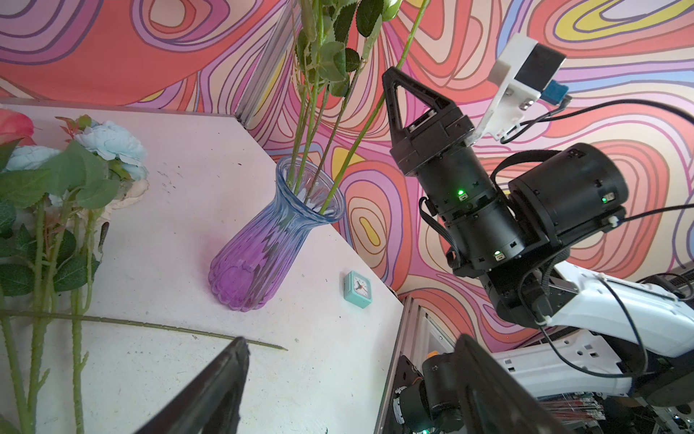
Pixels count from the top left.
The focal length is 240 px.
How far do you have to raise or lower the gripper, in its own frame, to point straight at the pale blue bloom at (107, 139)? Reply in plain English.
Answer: The up/down offset of the pale blue bloom at (107, 139) from the tool axis, in gripper coordinates, is 3.2 cm up.
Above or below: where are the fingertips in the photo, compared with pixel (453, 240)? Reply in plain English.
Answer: In the photo, the fingertips are below pixel (453, 240).
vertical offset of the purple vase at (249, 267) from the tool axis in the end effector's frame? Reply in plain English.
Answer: For the arm to point straight at the purple vase at (249, 267), its up/down shift in the gripper frame is 12.0 cm down.
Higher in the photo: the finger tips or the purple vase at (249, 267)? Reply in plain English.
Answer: The purple vase at (249, 267) is higher in the photo.
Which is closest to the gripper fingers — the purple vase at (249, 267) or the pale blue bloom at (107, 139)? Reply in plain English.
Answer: Of the purple vase and the pale blue bloom at (107, 139), the one with less distance to the fingertips is the purple vase.
